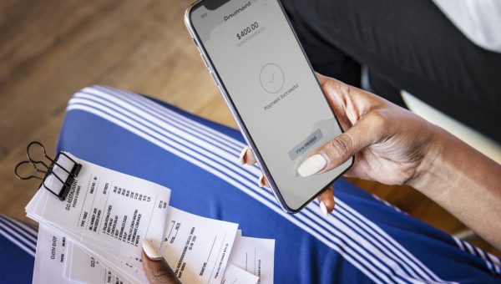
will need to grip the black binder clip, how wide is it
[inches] 1.2
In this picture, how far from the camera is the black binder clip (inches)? 21.7
